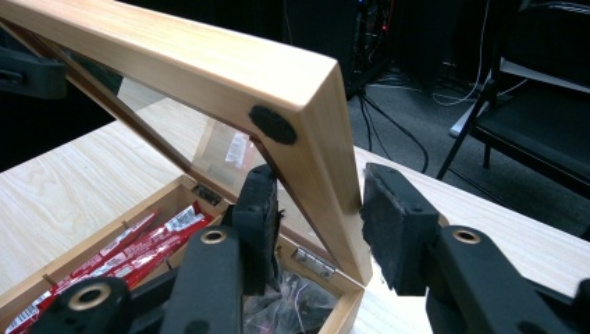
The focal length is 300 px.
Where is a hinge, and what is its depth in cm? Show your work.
Location: (308, 259)
Endpoints: (296, 251), (331, 274)
Apparent size = √((331 - 296)² + (274 - 251)²) = 42 px
Physical size ≈ 3.6 cm
Distance from the camera = focal length × physical size / apparent size = 300 × 3.6 / 42 = 25.7 cm
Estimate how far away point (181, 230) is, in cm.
29.6
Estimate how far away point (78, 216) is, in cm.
39.1
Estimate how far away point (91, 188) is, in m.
0.430
